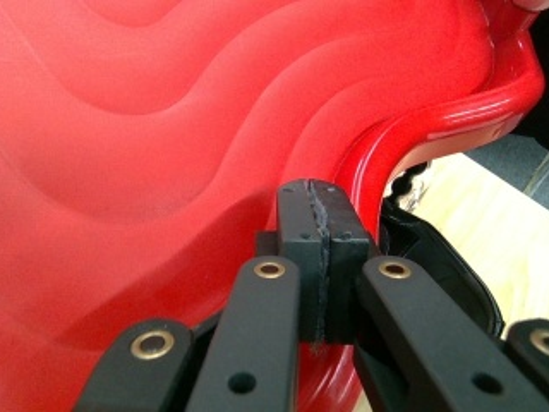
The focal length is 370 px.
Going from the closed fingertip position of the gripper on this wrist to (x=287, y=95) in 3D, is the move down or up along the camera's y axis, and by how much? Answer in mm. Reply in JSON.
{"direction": "up", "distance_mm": 41}

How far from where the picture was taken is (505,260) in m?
0.481

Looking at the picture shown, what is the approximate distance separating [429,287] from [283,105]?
3.25 inches

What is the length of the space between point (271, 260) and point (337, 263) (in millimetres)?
15

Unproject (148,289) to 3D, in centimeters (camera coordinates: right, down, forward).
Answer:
(-3.4, 2.3, 10.1)

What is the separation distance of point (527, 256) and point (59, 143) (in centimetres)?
55.7

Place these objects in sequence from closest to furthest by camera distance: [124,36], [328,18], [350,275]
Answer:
[350,275]
[124,36]
[328,18]

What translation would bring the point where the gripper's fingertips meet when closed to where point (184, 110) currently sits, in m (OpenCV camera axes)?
(-0.036, -0.031, 0.001)

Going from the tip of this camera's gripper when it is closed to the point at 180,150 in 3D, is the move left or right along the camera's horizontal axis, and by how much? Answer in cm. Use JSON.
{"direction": "left", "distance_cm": 3.6}

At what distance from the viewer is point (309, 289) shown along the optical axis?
0.268 ft

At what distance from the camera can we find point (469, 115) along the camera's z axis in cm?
14.5

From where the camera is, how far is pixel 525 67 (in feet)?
0.548

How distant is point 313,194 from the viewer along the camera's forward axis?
99 millimetres

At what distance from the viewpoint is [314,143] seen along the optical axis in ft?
0.434

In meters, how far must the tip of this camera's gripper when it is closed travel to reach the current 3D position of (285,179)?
0.016

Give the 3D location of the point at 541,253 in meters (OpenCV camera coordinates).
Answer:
(0.352, 0.062, 0.491)

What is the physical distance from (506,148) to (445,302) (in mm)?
1590

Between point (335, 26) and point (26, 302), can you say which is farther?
point (335, 26)

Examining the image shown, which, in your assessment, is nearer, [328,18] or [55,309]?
[55,309]

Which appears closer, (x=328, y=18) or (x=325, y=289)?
(x=325, y=289)

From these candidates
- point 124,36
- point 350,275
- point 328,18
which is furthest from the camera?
point 328,18

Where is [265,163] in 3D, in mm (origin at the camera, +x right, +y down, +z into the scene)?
(-3, -14, 122)

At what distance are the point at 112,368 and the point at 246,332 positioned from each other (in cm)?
2.0

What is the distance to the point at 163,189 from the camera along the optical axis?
10.6 centimetres

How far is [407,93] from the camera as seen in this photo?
0.157m

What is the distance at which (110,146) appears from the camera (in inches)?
3.94

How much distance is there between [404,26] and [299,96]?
7.0 cm
